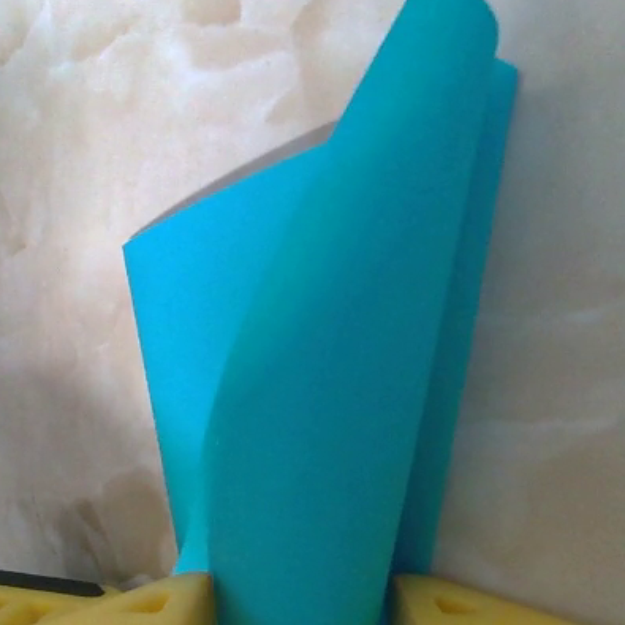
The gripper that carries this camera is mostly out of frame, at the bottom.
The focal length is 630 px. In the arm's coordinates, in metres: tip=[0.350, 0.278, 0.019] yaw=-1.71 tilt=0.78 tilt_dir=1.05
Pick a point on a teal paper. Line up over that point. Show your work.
Teal paper: pixel (304, 299)
Spot straight below the gripper: (306, 604)
Gap right in the image: about 0.009 m
Gap up in the image: about 0.047 m
Image right, in the arm's axes = (cos(yaw), sin(yaw)) = (cos(-1.71), sin(-1.71)) = (-0.139, -0.990)
Image up, in the arm's axes = (-sin(yaw), cos(yaw)) = (0.990, -0.139)
Move = gap right * image right + gap up * image up = 0.009 * (-0.139, -0.990) + 0.047 * (0.990, -0.139) = (0.045, -0.015) m
Target = tip + move = (0.350, 0.278) + (0.045, -0.015) = (0.395, 0.263) m
Distance to move = sqrt(0.045^2 + (-0.015)^2) = 0.047 m
Lined up before the move (within 0.02 m)? 0.047 >= 0.02, so no
